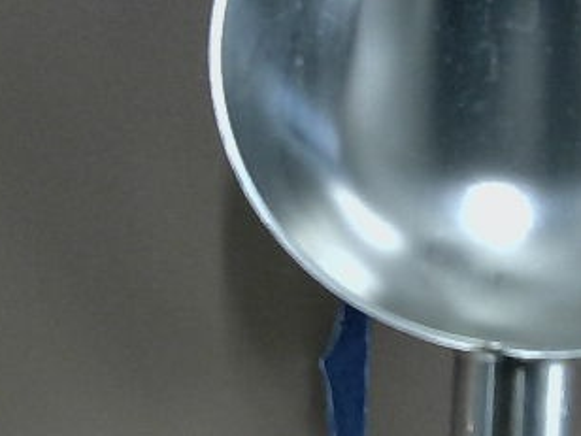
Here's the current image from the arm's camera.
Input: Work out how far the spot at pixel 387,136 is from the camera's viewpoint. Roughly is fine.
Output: 16 centimetres
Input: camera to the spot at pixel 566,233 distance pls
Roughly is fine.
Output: 15 centimetres
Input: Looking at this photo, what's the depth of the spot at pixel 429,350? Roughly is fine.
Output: 17 centimetres
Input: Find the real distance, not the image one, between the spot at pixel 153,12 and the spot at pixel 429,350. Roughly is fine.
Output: 9 centimetres
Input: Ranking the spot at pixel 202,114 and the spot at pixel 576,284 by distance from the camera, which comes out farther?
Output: The spot at pixel 202,114
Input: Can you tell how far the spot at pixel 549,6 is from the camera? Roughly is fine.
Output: 16 centimetres
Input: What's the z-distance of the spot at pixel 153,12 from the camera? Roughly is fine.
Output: 18 centimetres
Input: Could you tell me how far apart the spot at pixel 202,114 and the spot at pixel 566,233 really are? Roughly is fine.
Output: 8 centimetres
